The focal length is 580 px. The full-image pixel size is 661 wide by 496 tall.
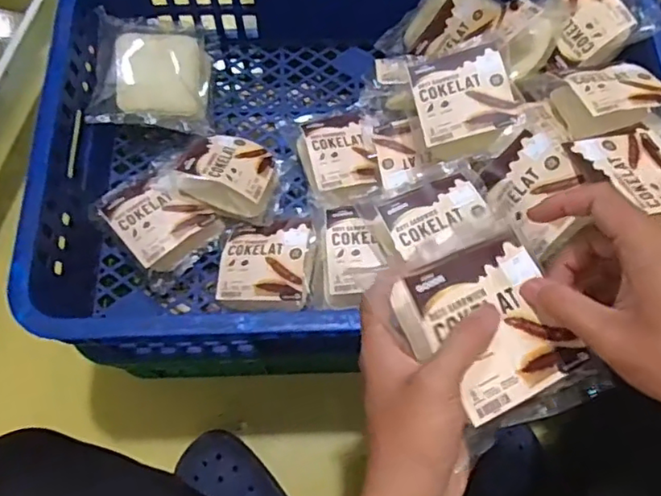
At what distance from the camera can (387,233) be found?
0.502m

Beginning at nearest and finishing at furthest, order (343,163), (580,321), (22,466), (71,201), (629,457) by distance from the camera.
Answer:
(580,321), (22,466), (629,457), (71,201), (343,163)

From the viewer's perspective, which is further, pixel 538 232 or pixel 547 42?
pixel 547 42

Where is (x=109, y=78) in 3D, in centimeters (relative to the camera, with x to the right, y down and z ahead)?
(-23.9, -18.4, 62.1)

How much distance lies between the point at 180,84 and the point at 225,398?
37.5 cm

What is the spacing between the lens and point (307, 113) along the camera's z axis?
0.694 m

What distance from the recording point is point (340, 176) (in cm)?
61.7

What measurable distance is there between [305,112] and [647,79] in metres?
0.368

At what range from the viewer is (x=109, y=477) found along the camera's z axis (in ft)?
1.304

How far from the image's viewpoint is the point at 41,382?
0.708m

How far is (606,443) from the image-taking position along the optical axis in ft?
1.362

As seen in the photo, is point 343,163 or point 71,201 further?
point 343,163

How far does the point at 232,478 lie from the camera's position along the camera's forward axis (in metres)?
0.637

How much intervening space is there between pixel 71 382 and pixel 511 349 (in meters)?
0.575

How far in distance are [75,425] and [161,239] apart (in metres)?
0.274

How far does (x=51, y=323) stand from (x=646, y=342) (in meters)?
0.425

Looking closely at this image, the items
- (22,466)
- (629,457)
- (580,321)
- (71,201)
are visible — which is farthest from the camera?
(71,201)

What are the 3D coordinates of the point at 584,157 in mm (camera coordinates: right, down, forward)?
(217, -78, 491)

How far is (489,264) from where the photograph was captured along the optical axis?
0.350 meters

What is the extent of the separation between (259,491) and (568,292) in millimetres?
426

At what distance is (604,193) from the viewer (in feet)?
1.005

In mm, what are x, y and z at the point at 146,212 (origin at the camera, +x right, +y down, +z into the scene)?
(-187, -37, 591)
